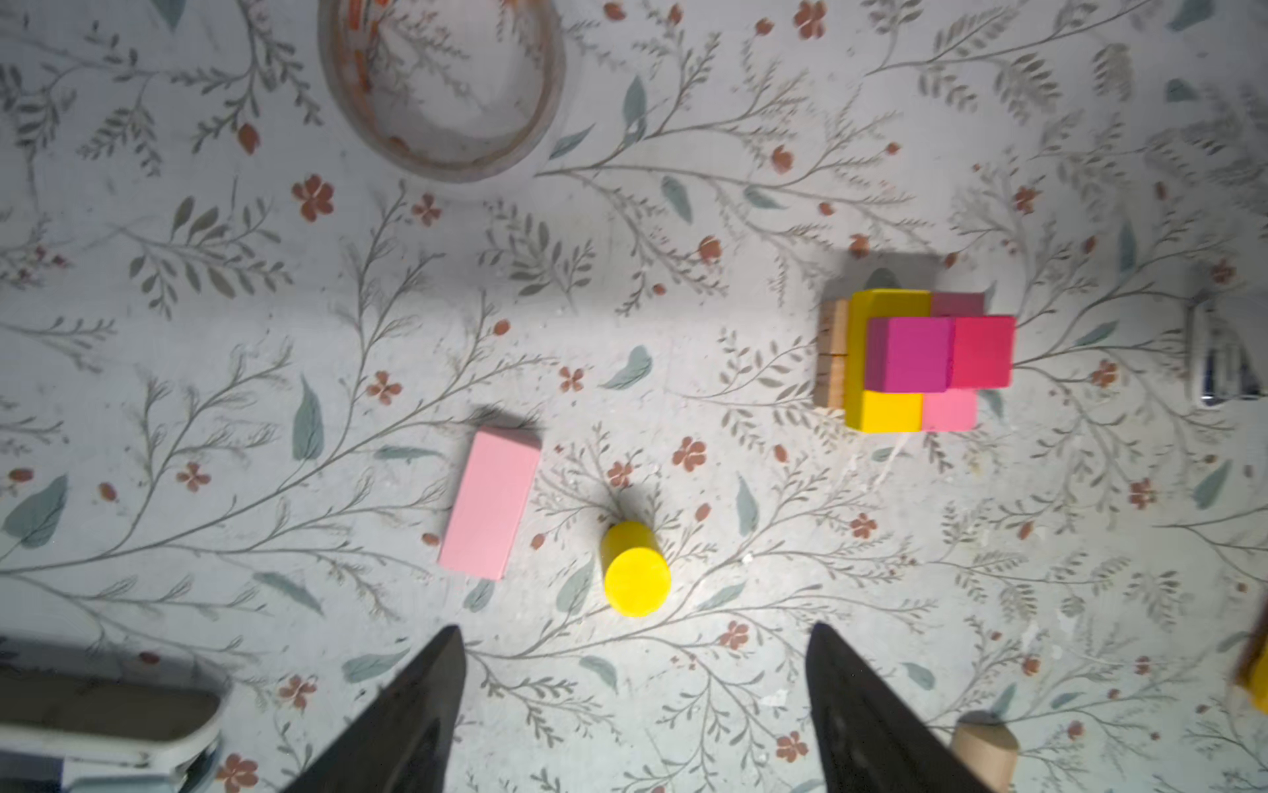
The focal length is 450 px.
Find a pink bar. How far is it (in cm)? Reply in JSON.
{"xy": [489, 503], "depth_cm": 19.8}
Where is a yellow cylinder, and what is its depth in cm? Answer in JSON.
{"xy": [636, 570], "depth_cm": 19.5}
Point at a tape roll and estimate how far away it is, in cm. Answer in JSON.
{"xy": [549, 103], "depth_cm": 17.5}
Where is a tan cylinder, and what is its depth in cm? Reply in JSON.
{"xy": [985, 752], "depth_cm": 25.2}
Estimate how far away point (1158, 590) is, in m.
0.274
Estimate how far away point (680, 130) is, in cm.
20.7
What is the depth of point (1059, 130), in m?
0.233
